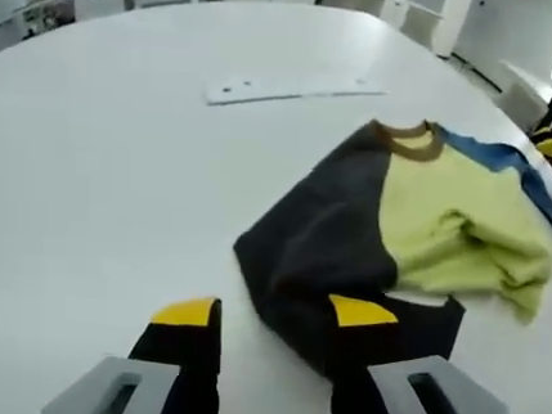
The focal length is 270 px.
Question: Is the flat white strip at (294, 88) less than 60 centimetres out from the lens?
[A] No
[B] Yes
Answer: [B]

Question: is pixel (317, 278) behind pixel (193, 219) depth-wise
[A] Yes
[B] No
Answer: [B]

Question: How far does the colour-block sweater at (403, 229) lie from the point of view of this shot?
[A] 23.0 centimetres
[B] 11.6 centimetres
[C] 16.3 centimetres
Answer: [A]

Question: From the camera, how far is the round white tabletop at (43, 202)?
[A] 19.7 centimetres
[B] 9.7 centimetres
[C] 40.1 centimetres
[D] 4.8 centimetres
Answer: [A]

